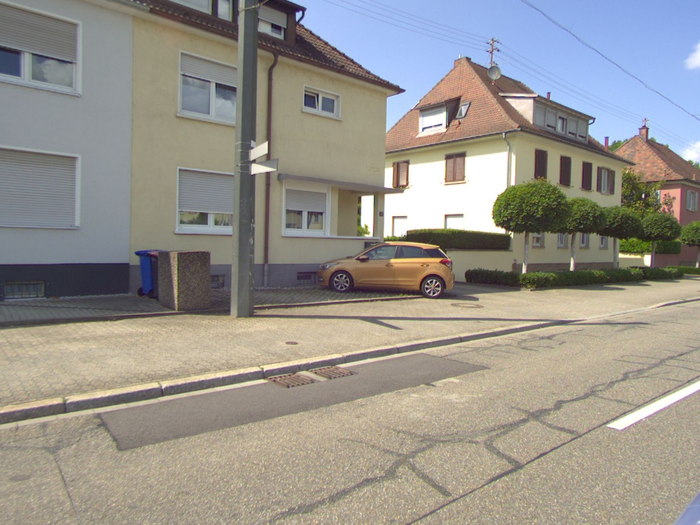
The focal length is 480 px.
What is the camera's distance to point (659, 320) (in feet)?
36.5

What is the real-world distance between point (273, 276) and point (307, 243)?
4.98 ft

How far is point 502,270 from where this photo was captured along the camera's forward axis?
18.3 m

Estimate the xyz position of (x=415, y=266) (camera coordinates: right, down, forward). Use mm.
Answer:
(1812, 104, 13412)

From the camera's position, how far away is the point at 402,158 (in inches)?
1099

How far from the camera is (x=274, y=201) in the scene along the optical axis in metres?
14.1

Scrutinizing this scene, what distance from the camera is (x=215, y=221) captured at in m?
13.3

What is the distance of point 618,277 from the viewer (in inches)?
852

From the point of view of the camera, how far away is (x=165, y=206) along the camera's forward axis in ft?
39.2

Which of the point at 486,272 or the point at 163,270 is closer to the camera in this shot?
the point at 163,270

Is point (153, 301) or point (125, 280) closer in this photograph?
point (153, 301)

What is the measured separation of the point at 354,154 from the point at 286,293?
19.3ft

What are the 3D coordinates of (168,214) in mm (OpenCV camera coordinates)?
(-4624, -1164, 12023)

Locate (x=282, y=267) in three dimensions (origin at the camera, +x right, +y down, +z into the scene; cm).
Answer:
(-204, 13, 1433)

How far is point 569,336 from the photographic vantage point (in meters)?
8.77

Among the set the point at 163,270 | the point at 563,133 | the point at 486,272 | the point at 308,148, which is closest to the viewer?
the point at 163,270

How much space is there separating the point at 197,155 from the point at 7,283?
514 cm

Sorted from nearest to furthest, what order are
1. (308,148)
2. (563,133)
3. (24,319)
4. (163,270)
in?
(24,319) < (163,270) < (308,148) < (563,133)

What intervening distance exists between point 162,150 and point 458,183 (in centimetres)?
1670

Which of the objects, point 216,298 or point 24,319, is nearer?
point 24,319

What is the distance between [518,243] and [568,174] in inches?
215

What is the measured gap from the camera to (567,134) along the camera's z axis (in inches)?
1047

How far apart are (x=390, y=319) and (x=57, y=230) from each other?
751cm
